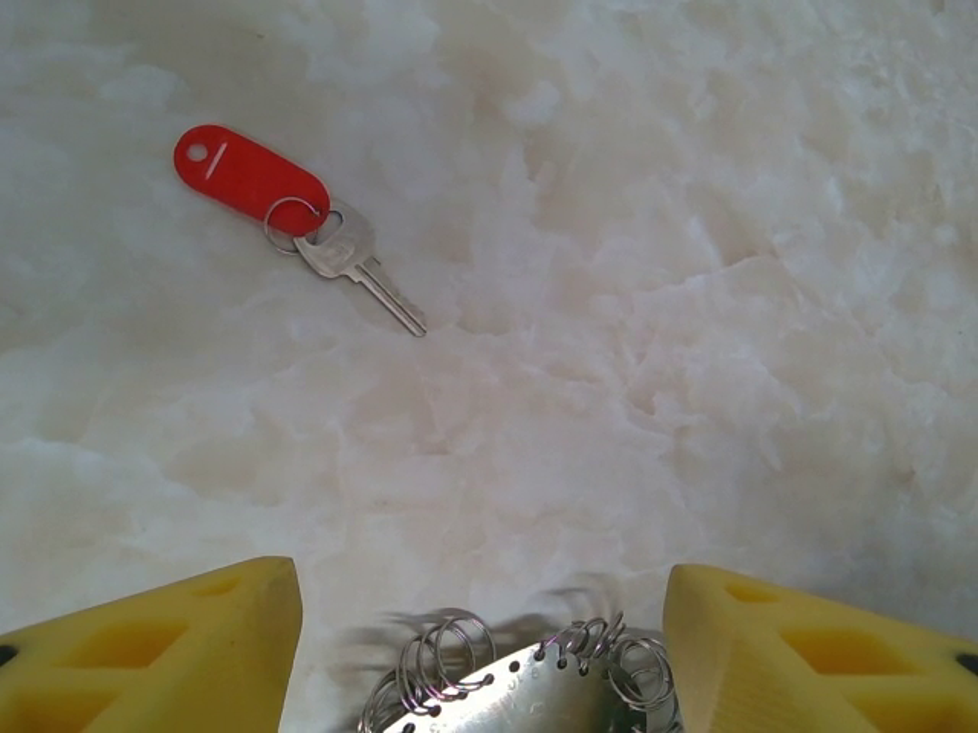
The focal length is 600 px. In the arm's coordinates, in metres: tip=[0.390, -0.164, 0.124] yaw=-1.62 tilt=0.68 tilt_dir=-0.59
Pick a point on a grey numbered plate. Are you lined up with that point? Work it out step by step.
Grey numbered plate: pixel (535, 695)
Going straight down, the gripper lands at: (351, 513)
Error right in the image ≈ 0.064 m
Error up in the image ≈ -0.063 m
Image right, in the arm's axes = (cos(yaw), sin(yaw)) = (cos(-1.62), sin(-1.62)) = (-0.049, -0.999)
Image up, in the arm's axes = (-sin(yaw), cos(yaw)) = (0.999, -0.049)
Move = error right * image right + error up * image up = 0.064 * (-0.049, -0.999) + (-0.063) * (0.999, -0.049) = (-0.066, -0.061) m
Goal = tip + move = (0.390, -0.164) + (-0.066, -0.061) = (0.324, -0.225) m
Distance to move = sqrt((-0.066)^2 + (-0.061)^2) = 0.090 m
Lined up (within 0.02 m)? 0.090 >= 0.02, so no
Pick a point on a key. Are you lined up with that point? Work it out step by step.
Key: pixel (344, 252)
Going straight down, the gripper lands at: (351, 513)
Error right in the image ≈ -0.005 m
Error up in the image ≈ 0.085 m
Image right, in the arm's axes = (cos(yaw), sin(yaw)) = (cos(-1.62), sin(-1.62)) = (-0.049, -0.999)
Image up, in the arm's axes = (-sin(yaw), cos(yaw)) = (0.999, -0.049)
Move = error right * image right + error up * image up = -0.005 * (-0.049, -0.999) + 0.085 * (0.999, -0.049) = (0.085, 0.001) m
Goal = tip + move = (0.390, -0.164) + (0.085, 0.001) = (0.475, -0.163) m
Distance to move = sqrt(0.085^2 + 0.001^2) = 0.085 m
Lined up (within 0.02 m)? 0.085 >= 0.02, so no
